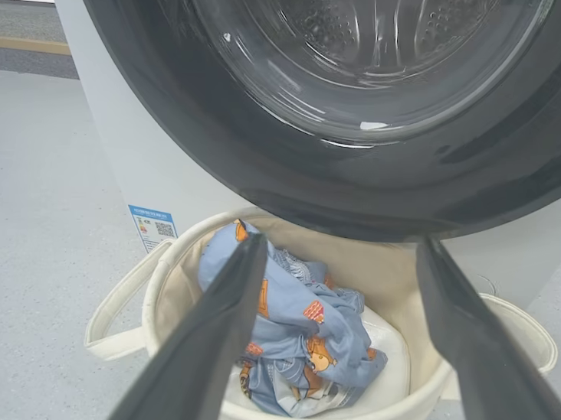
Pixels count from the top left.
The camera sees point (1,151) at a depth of 1.01 m.
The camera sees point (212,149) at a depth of 0.42 m.
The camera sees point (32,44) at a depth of 1.28 m.
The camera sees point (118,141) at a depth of 0.51 m.
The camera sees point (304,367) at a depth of 0.39 m.
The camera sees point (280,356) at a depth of 0.38 m.
